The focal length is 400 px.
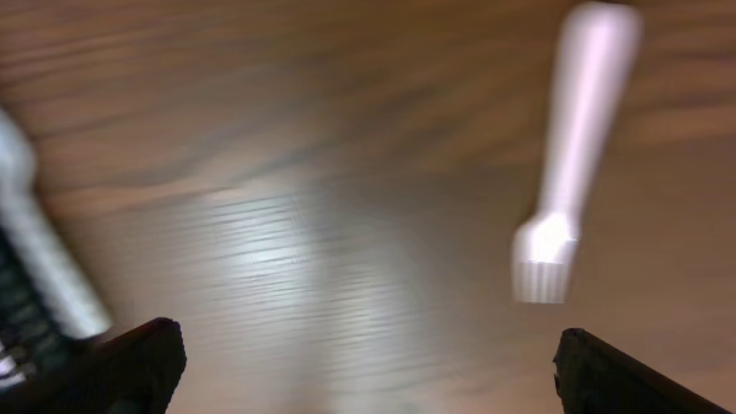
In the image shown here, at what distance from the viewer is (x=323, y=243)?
0.770 feet

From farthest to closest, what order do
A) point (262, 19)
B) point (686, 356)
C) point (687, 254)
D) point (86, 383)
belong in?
point (686, 356) → point (687, 254) → point (262, 19) → point (86, 383)

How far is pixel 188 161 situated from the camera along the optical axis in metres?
0.213

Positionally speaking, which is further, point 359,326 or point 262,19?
point 359,326

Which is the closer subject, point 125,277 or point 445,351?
point 125,277

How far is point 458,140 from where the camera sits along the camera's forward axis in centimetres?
20.8

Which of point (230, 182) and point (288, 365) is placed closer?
point (230, 182)

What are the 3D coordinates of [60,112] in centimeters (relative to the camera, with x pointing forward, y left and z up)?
(20.1, 15.7, 4.8)

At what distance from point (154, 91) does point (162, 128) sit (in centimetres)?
1.9

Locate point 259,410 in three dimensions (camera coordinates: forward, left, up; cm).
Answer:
(29.7, 8.1, -15.3)

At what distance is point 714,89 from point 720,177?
0.052 m

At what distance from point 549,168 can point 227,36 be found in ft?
0.575

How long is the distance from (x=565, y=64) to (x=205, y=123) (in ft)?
0.589

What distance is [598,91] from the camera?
0.194 metres

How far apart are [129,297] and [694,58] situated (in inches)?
13.43

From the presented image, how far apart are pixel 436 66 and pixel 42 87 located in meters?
0.196

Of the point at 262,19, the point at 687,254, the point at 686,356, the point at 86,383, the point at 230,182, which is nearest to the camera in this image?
the point at 86,383

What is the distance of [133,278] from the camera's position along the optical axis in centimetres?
24.6

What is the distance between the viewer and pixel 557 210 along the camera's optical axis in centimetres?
22.1

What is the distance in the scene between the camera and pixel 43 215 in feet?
0.745

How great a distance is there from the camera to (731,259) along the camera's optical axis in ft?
0.787

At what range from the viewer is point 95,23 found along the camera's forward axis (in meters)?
0.184

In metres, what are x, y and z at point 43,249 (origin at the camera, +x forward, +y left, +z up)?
(0.228, 0.189, -0.025)
